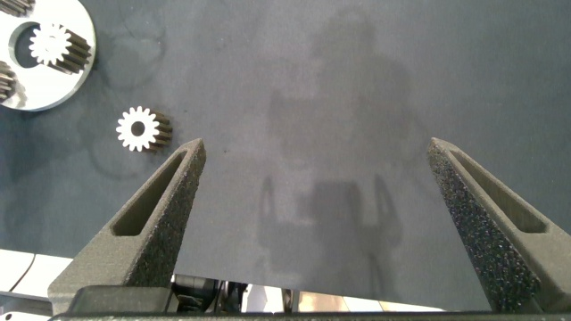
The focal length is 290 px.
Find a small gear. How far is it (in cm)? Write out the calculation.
Pixel: (144, 129)
Endpoints: (141, 151), (146, 108)
Size in the image = √((146 - 141)² + (151 - 108)²) = 43 px
Physical size ≈ 4.0 cm
Depth = focal length · physical size / size in the image = 290 · 4.0 / 43 = 27.0 cm
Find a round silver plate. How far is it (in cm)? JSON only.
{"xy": [46, 86], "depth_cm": 30.0}
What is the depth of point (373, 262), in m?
0.262
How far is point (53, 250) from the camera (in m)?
0.296
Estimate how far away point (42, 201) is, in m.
0.301
